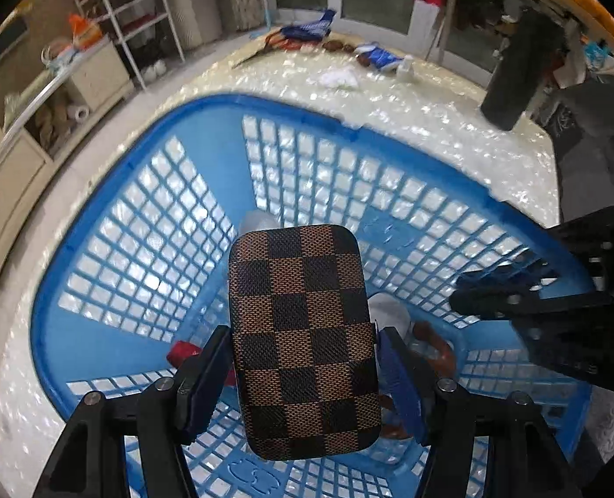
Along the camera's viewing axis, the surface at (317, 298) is 11.4 centimeters out.
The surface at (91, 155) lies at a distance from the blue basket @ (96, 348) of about 134.9 centimeters.
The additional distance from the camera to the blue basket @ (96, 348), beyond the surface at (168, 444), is 6.7 centimeters.
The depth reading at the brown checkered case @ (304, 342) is 10.8 centimeters.
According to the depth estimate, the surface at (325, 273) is 11.8 centimeters from the camera.
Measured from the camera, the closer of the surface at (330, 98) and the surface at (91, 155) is the surface at (330, 98).
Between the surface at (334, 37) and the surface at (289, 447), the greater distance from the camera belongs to the surface at (334, 37).
